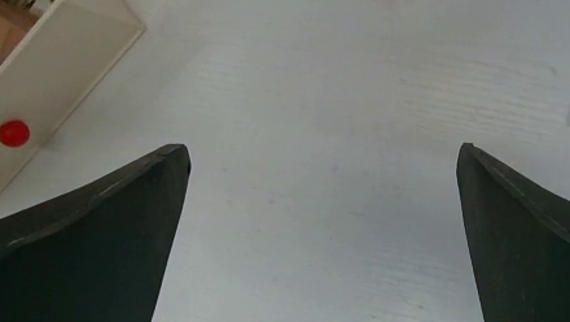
Would rotating the camera to the right push the red knob further from the centre of view?
yes
If you read the photo like a line of English text, does the red knob come after or before the middle?
before
